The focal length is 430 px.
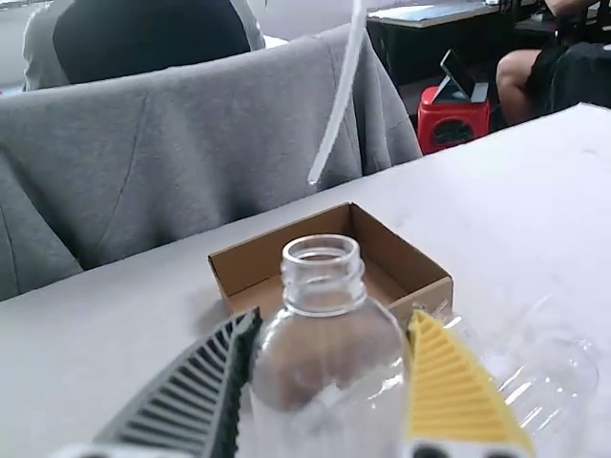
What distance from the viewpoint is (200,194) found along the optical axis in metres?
0.579

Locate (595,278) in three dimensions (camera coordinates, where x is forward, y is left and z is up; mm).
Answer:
(384, -257, -40)

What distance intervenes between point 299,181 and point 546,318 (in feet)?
1.202

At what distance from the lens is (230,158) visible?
0.571 metres

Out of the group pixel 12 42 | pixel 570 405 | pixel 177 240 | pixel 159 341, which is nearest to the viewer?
pixel 570 405

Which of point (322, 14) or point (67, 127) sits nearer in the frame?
point (67, 127)

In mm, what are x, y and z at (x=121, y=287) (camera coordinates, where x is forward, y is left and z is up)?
(501, 214, -63)

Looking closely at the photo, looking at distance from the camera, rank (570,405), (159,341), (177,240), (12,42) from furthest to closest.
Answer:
(12,42) > (177,240) > (159,341) > (570,405)

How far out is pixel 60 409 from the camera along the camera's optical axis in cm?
35.7

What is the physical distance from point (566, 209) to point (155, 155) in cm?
48.2

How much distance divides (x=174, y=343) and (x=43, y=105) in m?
0.302

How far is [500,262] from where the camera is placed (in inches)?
16.63

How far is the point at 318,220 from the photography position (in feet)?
1.539

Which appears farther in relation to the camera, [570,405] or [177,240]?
[177,240]

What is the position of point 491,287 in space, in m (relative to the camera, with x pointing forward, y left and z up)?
(0.396, -0.169, -0.050)

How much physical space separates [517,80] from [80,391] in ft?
4.638

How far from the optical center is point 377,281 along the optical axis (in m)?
0.434

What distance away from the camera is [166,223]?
58.1 centimetres

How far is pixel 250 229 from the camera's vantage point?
0.555 m

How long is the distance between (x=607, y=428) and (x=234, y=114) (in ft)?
1.564

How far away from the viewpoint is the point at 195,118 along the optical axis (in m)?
0.528

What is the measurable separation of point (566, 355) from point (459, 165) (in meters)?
0.344
